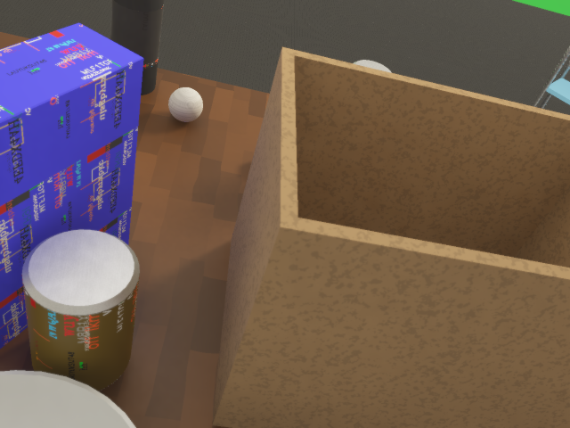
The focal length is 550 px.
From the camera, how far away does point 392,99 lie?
44.4 centimetres

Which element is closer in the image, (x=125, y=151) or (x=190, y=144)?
(x=125, y=151)

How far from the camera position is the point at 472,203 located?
0.521 m

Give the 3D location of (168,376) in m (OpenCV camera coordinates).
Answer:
(-0.094, 0.131, 0.441)

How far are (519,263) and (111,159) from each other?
0.983 ft

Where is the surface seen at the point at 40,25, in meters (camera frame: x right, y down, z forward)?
(-1.162, -0.895, 2.593)

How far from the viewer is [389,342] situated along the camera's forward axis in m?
0.346

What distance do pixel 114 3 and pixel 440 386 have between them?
545mm

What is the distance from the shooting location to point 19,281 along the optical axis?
39.9 cm

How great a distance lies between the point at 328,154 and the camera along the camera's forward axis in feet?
1.579

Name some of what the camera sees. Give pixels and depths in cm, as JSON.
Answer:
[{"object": "can", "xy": [81, 306], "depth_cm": 34.2}, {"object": "ball", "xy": [185, 104], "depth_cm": 66.6}]

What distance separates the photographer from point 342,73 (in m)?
0.428

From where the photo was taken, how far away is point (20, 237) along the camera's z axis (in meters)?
0.375

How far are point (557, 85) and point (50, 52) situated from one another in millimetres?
2006

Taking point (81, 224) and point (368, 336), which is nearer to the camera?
point (368, 336)

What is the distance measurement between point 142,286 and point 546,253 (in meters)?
0.381

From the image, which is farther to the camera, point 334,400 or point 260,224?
point 334,400

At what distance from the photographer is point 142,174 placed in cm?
60.7
